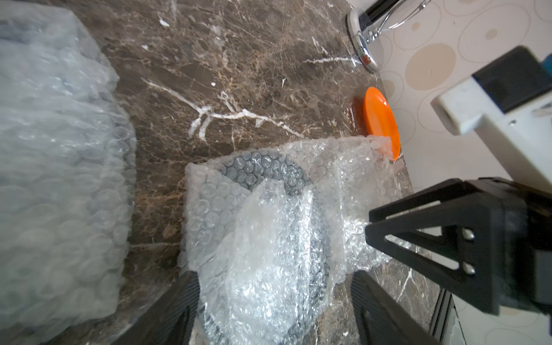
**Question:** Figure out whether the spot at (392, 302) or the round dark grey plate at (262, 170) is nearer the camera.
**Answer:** The spot at (392, 302)

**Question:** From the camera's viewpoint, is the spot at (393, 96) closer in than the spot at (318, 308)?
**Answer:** No

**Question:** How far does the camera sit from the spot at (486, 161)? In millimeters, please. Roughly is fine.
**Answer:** 452 mm

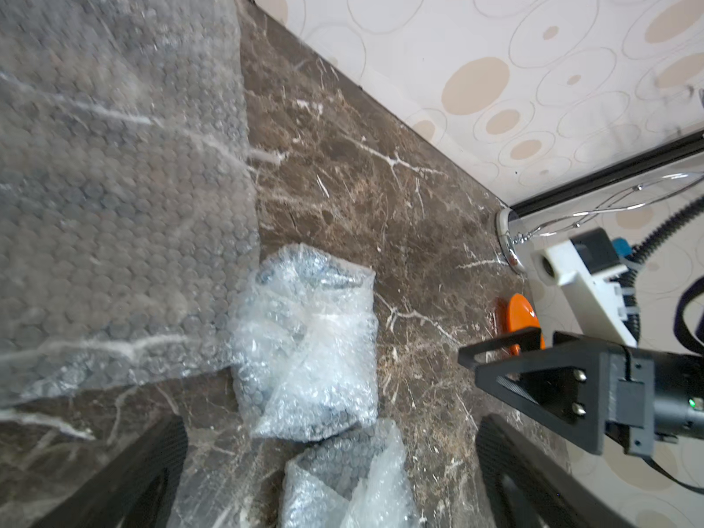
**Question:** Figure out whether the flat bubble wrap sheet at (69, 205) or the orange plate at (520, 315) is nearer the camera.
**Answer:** The flat bubble wrap sheet

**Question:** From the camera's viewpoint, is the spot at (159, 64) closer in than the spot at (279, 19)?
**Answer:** Yes

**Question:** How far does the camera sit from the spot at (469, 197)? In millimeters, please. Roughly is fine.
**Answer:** 635 mm

